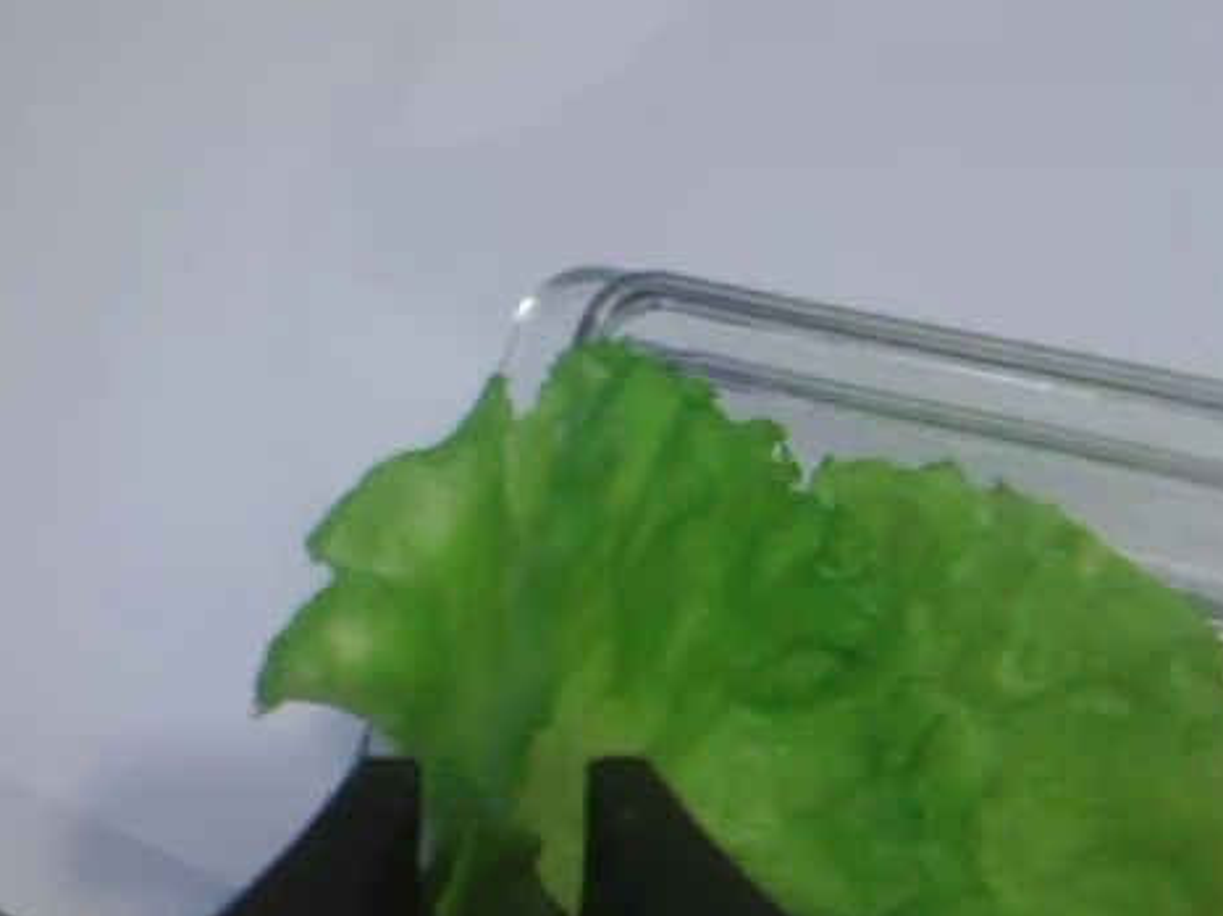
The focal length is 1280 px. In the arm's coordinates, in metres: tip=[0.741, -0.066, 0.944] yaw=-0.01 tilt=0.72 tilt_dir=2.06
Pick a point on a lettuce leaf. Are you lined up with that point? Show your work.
Lettuce leaf: at (956, 728)
Where the gripper would land, going straight down: (501, 852)
Offset right in the picture ≈ 0.039 m
Offset up in the picture ≈ 0.018 m
Picture right, in the arm's axes = (cos(yaw), sin(yaw)) = (cos(-0.01), sin(-0.01)) = (1.000, -0.010)
Picture up, in the arm's axes = (-sin(yaw), cos(yaw)) = (0.010, 1.000)
Move = offset right × picture right + offset up × picture up = 0.039 × (1.000, -0.010) + 0.018 × (0.010, 1.000) = (0.039, 0.018) m
Goal = tip + move = (0.741, -0.066) + (0.039, 0.018) = (0.780, -0.048) m
Distance to move = √(0.039² + 0.018²) = 0.043 m
Lined up (within 0.02 m)? 0.043 ≥ 0.02, so no
